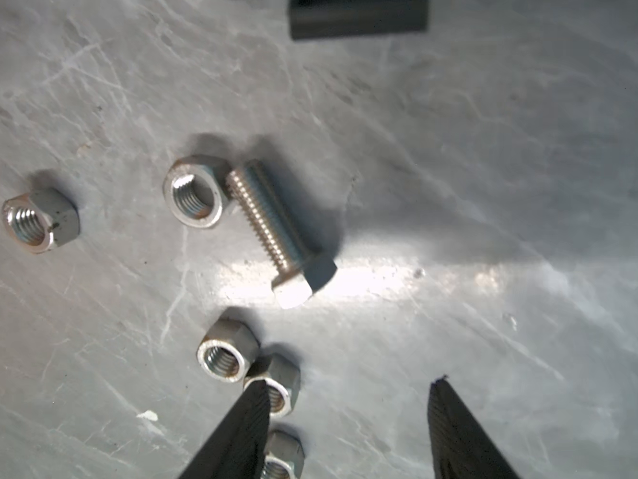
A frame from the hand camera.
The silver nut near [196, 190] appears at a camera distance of 13.2 centimetres.
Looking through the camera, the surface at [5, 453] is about 24.9 centimetres away.
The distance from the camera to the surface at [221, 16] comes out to 11.0 centimetres.
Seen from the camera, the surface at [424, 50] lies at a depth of 9.8 centimetres.
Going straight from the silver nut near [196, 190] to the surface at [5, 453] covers 25.0 centimetres.
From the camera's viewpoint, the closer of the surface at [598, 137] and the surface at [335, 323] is the surface at [598, 137].
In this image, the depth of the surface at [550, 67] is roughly 9.1 centimetres.
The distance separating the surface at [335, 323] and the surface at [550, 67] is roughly 12.0 centimetres.
